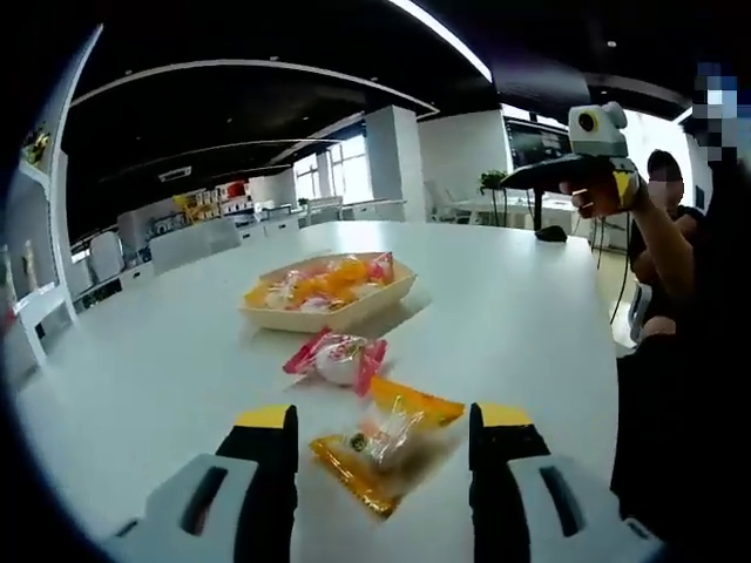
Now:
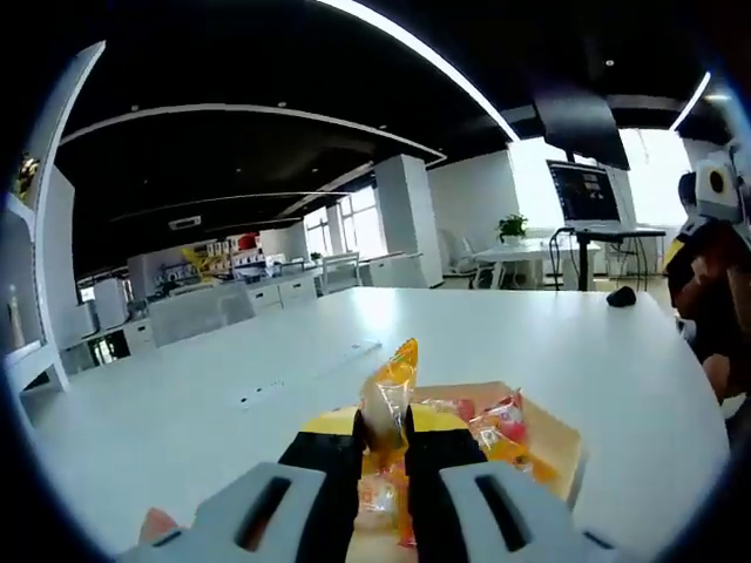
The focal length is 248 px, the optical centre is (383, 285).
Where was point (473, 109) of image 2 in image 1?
[468, 69]
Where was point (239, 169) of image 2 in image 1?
[231, 119]
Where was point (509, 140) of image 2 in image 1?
hidden
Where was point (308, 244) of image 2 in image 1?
[296, 191]
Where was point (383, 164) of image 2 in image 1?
[374, 114]
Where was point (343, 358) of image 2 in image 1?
[301, 257]
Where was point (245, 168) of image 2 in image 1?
[236, 118]
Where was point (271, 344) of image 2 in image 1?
[252, 256]
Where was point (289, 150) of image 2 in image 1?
[280, 100]
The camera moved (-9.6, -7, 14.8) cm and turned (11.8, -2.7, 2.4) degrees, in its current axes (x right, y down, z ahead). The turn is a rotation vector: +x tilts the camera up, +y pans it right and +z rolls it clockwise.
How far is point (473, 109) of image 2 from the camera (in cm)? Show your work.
Match in image 1: (468, 69)
Lens distortion: too large to triangulate
Depth ≈ 274.4 cm
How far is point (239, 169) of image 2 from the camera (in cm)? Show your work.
Match in image 1: (231, 119)
Lens distortion: too large to triangulate
Depth ≈ 323.3 cm
